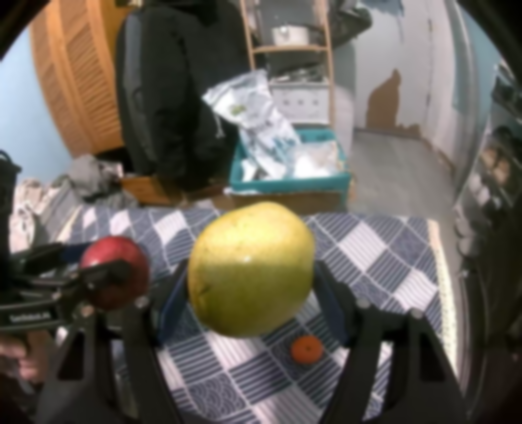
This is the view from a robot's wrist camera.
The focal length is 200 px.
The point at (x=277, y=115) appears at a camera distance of 62.0 cm.
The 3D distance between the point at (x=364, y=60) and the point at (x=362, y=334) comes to 163.1 cm.
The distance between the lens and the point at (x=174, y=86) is 50.1 cm.
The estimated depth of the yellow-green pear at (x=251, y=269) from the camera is 8.1 cm.
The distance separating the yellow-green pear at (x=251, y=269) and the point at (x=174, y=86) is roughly 63.6 cm.
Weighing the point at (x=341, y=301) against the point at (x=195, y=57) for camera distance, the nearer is the point at (x=341, y=301).
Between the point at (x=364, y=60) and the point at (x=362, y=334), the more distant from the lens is the point at (x=364, y=60).
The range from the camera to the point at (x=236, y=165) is 63.2 cm.
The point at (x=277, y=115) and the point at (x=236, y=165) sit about 22.6 cm from each other.
